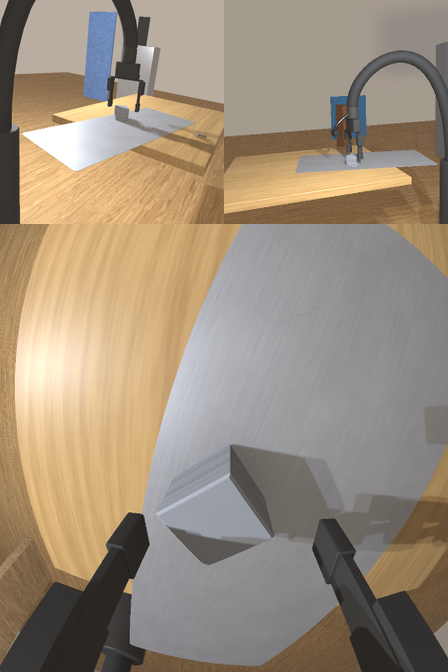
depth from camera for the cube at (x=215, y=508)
The camera is 11.1cm from the cube at (x=215, y=508).
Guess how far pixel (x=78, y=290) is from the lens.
Estimated at 11.6cm.
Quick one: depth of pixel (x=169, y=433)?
14.8cm, roughly.
